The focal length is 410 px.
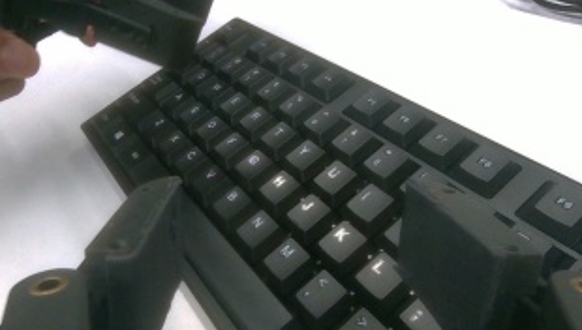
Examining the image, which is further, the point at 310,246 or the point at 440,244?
the point at 310,246

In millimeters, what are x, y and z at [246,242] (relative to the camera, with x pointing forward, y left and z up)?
(160, 18, -31)

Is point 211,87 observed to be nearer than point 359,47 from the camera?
Yes

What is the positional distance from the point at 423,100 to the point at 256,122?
3.50 inches

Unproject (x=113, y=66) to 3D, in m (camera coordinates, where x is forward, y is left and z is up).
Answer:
(0.313, 0.140, 0.078)

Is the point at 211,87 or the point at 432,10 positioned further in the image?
the point at 432,10

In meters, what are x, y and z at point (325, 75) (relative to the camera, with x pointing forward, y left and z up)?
(0.213, -0.017, 0.046)

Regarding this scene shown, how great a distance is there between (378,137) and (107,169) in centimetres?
15.7

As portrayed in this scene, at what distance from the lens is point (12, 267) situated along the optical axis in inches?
7.95

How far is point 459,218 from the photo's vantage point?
0.081 metres

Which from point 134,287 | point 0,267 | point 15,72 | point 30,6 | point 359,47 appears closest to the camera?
point 134,287

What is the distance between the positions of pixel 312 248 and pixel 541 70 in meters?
0.155

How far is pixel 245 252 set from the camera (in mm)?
162

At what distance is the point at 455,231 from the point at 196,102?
0.176m

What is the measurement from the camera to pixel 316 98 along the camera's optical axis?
21.1 centimetres

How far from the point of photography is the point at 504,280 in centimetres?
7.0

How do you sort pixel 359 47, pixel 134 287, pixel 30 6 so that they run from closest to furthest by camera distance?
pixel 134 287, pixel 30 6, pixel 359 47

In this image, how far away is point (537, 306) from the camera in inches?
2.71

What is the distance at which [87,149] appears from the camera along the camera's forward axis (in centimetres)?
25.3

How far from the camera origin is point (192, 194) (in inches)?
7.47

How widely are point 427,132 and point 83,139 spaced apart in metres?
0.211

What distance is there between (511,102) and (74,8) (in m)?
0.199

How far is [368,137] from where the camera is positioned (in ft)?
0.591
